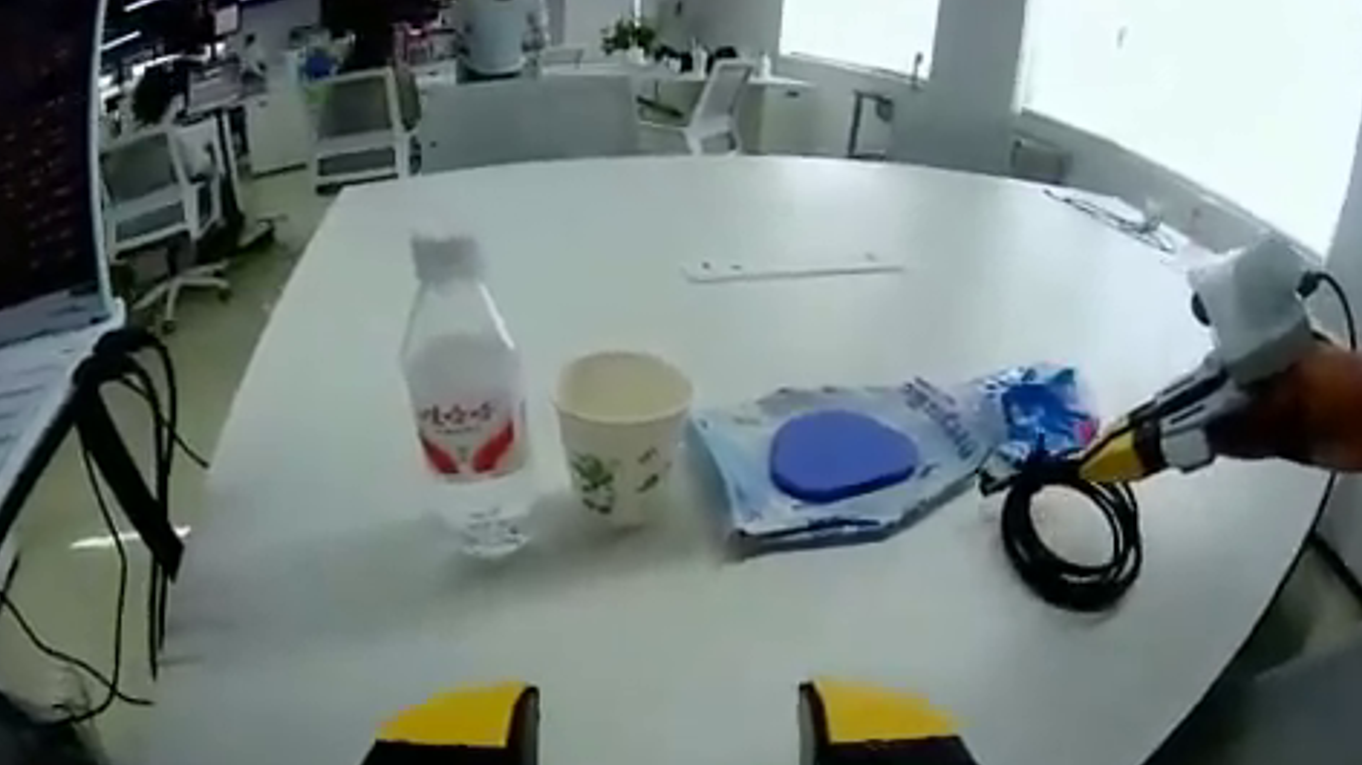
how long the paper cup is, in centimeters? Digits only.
8.8
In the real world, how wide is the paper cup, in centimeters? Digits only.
6.0
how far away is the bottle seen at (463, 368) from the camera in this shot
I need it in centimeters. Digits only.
24.5
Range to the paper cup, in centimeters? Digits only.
33.6
